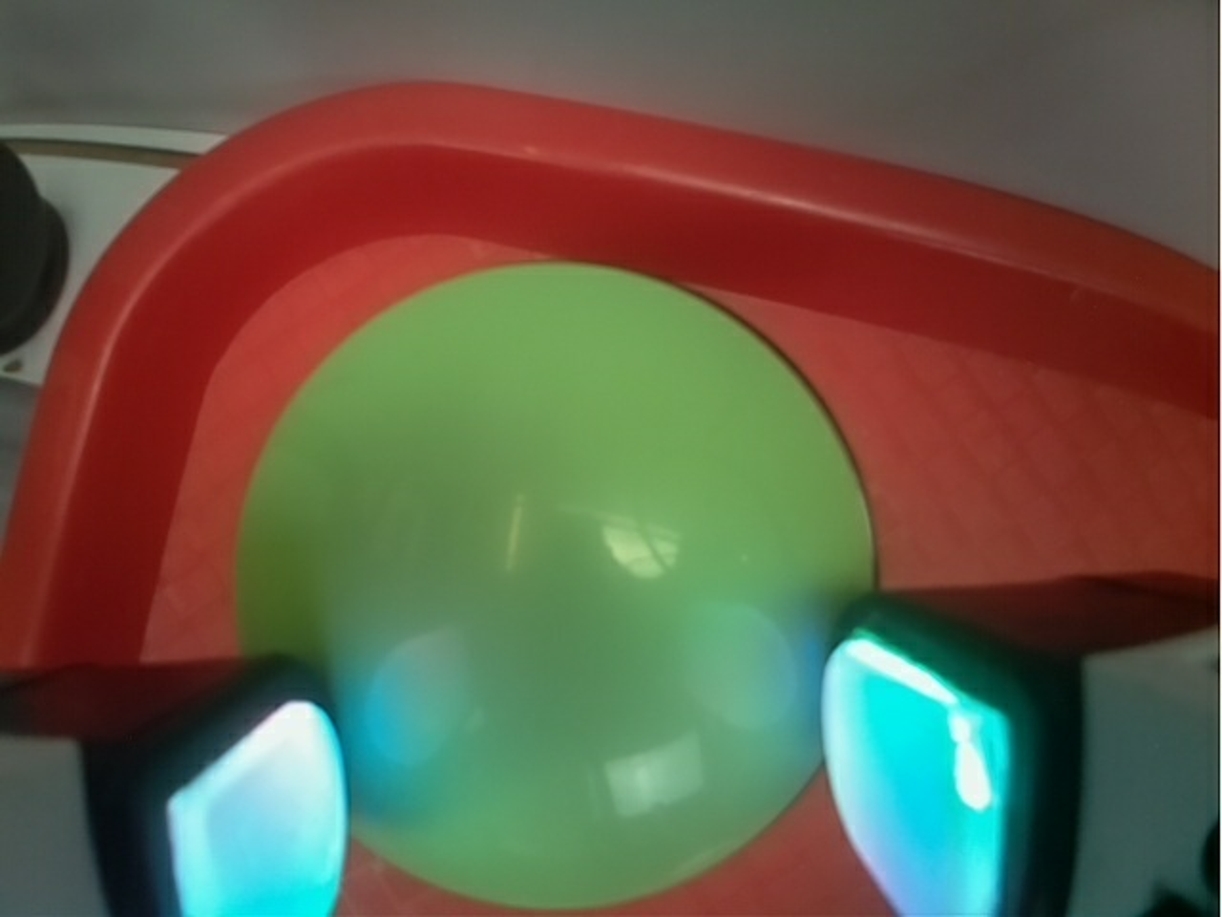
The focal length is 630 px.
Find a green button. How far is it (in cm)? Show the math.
Location: (552, 574)
Edges: (397, 306), (731, 852)
Size in pixels = sqrt((731 - 397)**2 + (852 - 306)**2) = 640 px
True size ~ 6.7 cm
Depth = focal length * true size / size in pixels = 630 * 6.7 / 640 = 6.6 cm
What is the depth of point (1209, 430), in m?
0.098
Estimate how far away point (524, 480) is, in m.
0.065
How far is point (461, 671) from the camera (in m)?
0.064
